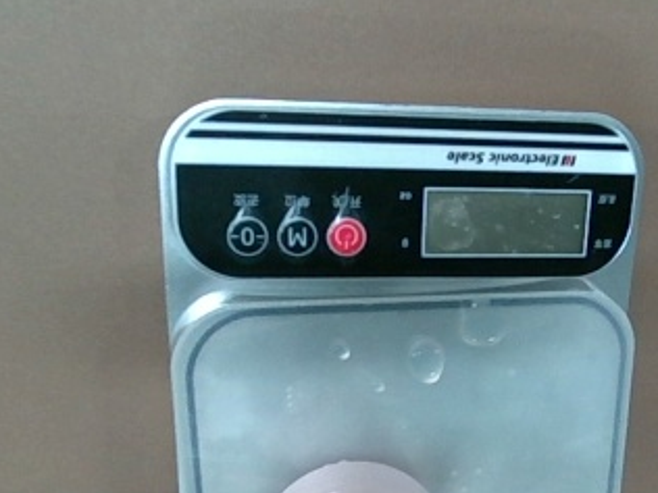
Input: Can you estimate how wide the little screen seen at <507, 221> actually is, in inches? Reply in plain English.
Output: Edge to edge, the little screen seen at <507, 221> spans 0.8 inches.
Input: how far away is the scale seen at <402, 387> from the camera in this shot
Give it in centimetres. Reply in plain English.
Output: Measured from the camera, the scale seen at <402, 387> is 25.1 centimetres away.
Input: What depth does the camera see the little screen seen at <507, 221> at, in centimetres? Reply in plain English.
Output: In this image, the depth of the little screen seen at <507, 221> is roughly 25.6 centimetres.
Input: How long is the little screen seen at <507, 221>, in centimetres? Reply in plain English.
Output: The object referred to as the little screen seen at <507, 221> is roughly 5.5 centimetres long.
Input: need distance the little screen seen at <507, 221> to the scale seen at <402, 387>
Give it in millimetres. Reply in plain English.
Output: A string stretched from the little screen seen at <507, 221> to the scale seen at <402, 387> would measure 62 millimetres.
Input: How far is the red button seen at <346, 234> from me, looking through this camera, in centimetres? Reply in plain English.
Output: The camera sees the red button seen at <346, 234> at a depth of 24.5 centimetres.
